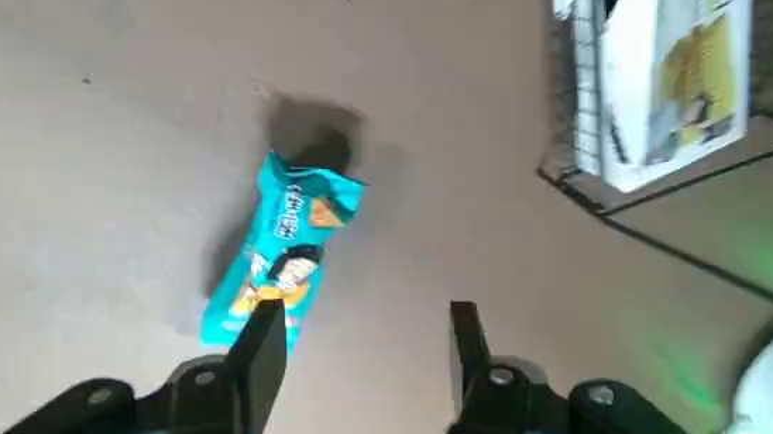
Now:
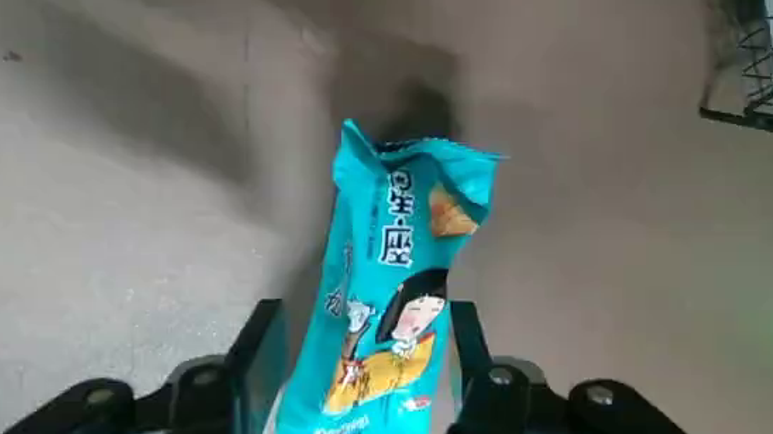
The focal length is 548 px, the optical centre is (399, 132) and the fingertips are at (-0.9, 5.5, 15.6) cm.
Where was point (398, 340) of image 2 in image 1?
[281, 280]
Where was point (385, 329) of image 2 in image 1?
[273, 272]
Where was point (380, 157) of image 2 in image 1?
[286, 174]
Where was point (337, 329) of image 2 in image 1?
[245, 267]
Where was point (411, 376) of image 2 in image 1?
[288, 303]
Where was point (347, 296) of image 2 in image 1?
[253, 250]
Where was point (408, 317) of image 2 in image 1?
[289, 269]
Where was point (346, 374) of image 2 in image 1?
[245, 293]
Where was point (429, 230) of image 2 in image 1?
[309, 221]
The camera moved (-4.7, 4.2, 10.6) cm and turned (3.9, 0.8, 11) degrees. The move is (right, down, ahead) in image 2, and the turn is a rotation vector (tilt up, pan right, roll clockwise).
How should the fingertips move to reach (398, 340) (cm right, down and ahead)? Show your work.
Same point in image 1: (281, 280)
Lens distortion: small
Corrected for the turn = (281, 280) rotated by (-3.9, -0.8, -11) degrees = (305, 342)
Parallax in x = 305 - 398 = -93 px
Pixels from centre = 305 - 399 = -94 px
Depth = (focal length · move right - pixels from centre · move ahead) / parallax = (548 · (-4.7) - (-94) · 10.6) / (-93) = (-2575.6 - (-996.4)) / (-93) = -1579.2 / (-93) = 17.0 cm
Right of the camera = (x - centre x) · depth / focal length = (398 - 399) · 17.0 / 548 = 0.0 cm
Down from the camera = (y - centre y) · depth / focal length = (340 - 132) · 17.0 / 548 = 6.5 cm
From the fingertips = (right, down, depth) - fingertips = (0.0, 6.5, 17.0) - (-0.9, 5.5, 15.6) = (0.9, 1.0, 1.4) cm
Would closing now pinch that exact spot? maybe
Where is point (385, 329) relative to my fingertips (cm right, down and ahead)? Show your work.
Same point in image 1: (273, 272)
Lens distortion: small
Corrected for the turn = (273, 272) rotated by (-3.9, -0.8, -11) degrees = (296, 336)
Parallax in x = 296 - 385 = -89 px
Pixels from centre = 296 - 399 = -103 px
Depth = (focal length · move right - pixels from centre · move ahead) / parallax = (548 · (-4.7) - (-103) · 10.6) / (-89) = (-2575.6 - (-1091.8)) / (-89) = -1483.8 / (-89) = 16.7 cm
Right of the camera = (x - centre x) · depth / focal length = (385 - 399) · 16.7 / 548 = -0.4 cm
Down from the camera = (y - centre y) · depth / focal length = (329 - 132) · 16.7 / 548 = 6.0 cm
From the fingertips = (right, down, depth) - fingertips = (-0.4, 6.0, 16.7) - (-0.9, 5.5, 15.6) = (0.5, 0.5, 1.1) cm
Would closing now pinch that exact spot? maybe
